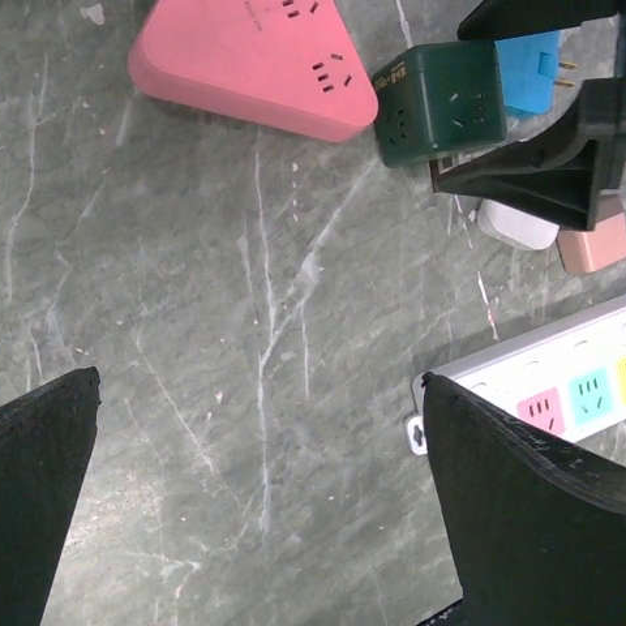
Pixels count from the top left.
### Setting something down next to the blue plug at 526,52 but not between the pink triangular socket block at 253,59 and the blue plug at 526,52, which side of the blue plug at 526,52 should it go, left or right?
right

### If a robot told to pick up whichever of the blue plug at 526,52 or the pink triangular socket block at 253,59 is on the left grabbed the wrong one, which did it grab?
the blue plug

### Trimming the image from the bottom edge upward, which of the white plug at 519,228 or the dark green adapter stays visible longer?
the dark green adapter

